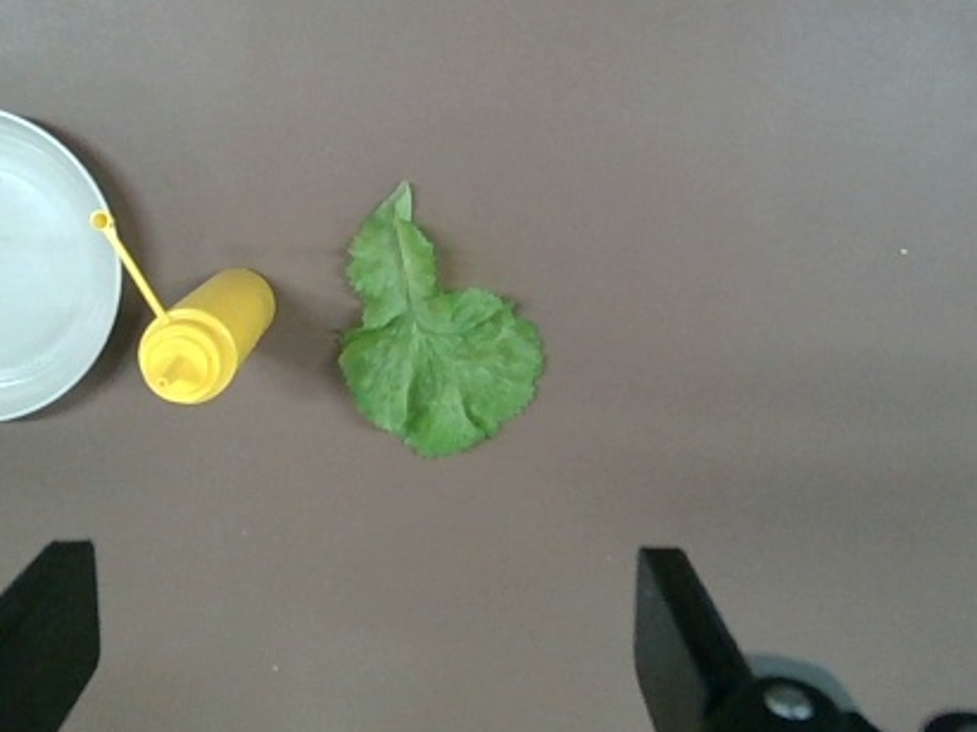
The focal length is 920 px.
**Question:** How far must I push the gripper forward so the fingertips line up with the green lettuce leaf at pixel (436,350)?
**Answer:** Approximately 396 millimetres.

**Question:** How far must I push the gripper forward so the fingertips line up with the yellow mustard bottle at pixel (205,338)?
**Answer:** Approximately 267 millimetres.

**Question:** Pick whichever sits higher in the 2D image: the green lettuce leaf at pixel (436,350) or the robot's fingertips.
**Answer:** In the 2D image, the green lettuce leaf at pixel (436,350) appears higher than the robot's fingertips.

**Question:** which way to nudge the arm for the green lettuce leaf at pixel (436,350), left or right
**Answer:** Right.

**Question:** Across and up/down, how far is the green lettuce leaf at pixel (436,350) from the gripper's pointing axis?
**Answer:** Move the gripper 15 millimetres to the right and 57 millimetres down.

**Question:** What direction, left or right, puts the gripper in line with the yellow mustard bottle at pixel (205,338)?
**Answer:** Left for the yellow mustard bottle at pixel (205,338).

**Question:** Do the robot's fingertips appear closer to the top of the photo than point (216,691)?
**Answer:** Yes.

